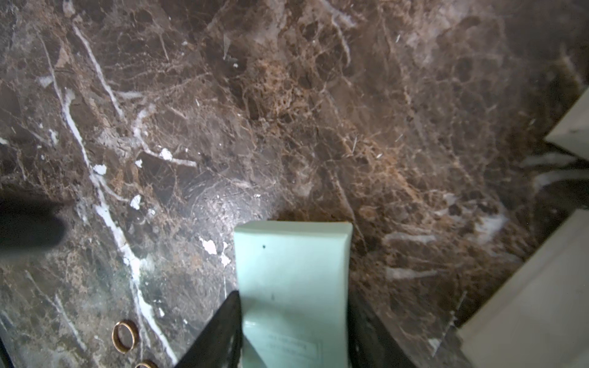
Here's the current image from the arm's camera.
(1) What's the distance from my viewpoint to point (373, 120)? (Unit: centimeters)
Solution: 10.6
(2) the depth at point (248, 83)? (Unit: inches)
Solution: 4.8
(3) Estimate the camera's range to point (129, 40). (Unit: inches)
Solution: 5.6
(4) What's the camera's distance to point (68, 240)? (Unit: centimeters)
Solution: 15.8
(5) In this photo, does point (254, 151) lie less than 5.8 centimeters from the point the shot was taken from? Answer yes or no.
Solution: No
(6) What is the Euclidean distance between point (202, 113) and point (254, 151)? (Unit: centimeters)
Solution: 4.2
